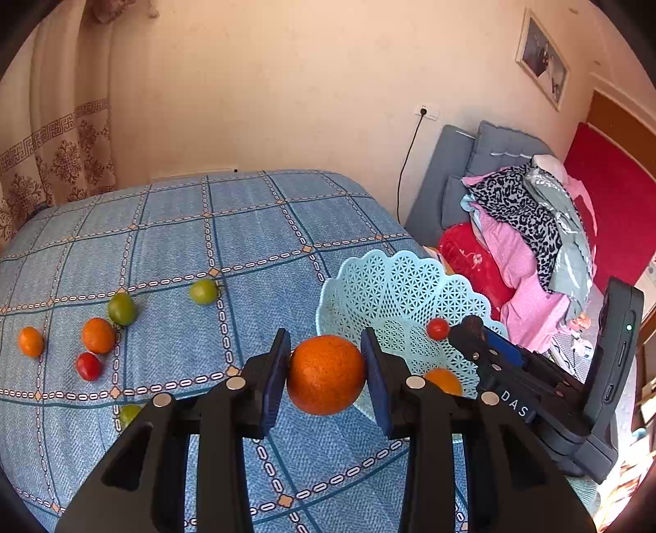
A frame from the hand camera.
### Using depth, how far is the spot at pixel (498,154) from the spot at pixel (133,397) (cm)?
179.7 cm or so.

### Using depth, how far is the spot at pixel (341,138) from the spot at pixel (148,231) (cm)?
106.4 cm or so.

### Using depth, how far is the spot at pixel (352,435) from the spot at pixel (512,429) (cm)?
17.9 cm or so.

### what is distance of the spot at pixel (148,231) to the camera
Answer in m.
It's roughly 0.311 m from the lens.

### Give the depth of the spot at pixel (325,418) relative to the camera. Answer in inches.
That's 7.8 in.

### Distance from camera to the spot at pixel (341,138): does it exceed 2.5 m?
no

